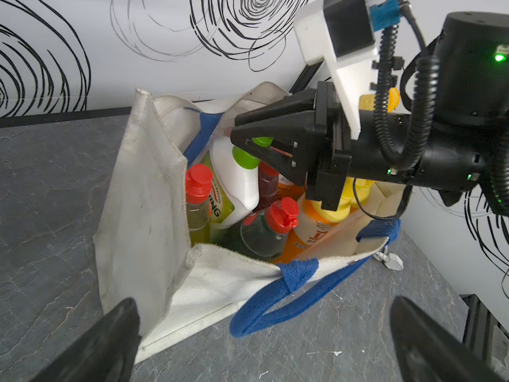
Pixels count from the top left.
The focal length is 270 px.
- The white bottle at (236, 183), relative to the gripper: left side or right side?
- My answer: left.
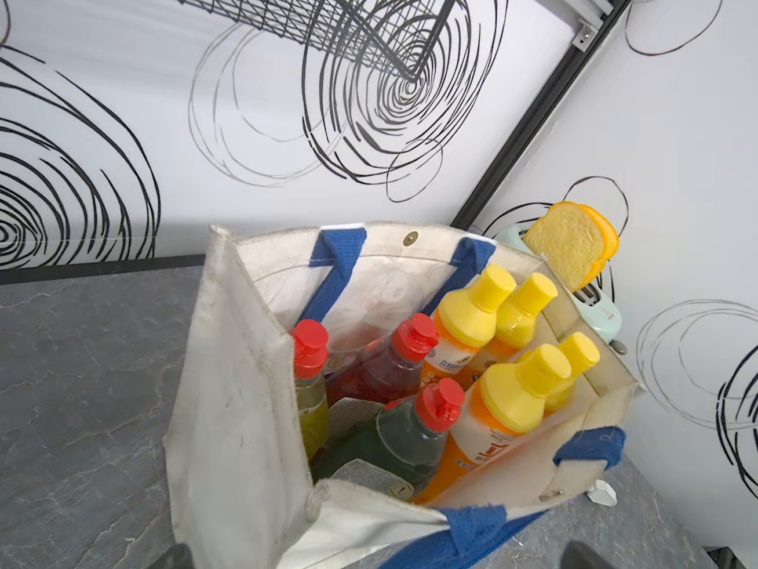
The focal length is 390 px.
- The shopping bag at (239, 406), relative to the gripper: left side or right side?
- My answer: left.
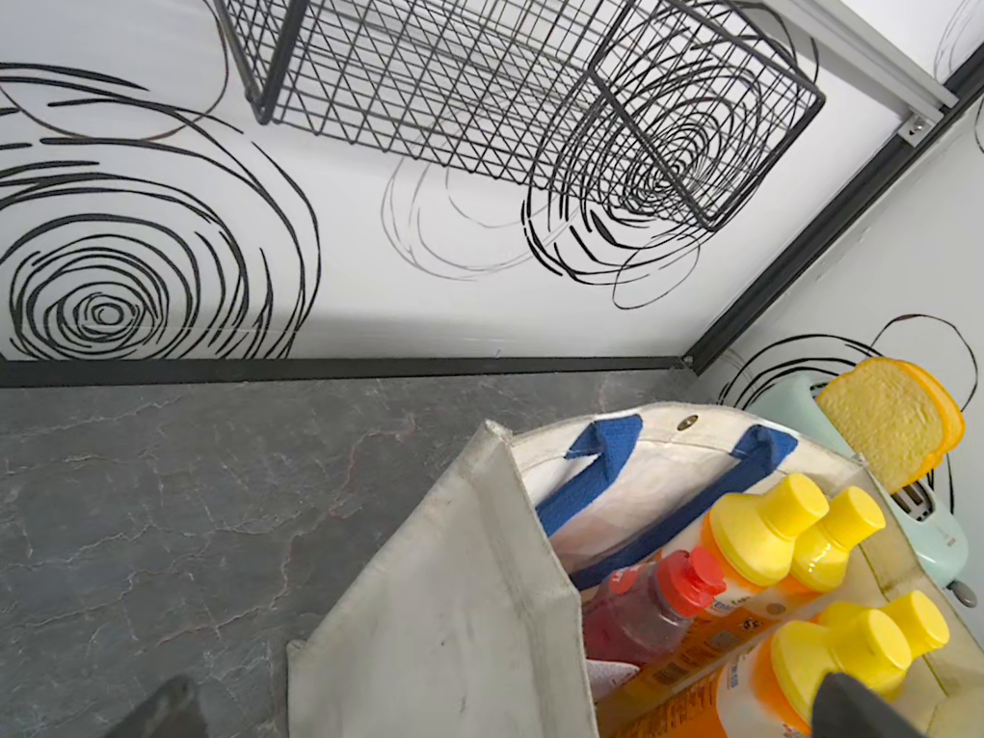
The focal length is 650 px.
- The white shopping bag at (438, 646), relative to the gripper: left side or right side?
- My answer: left.
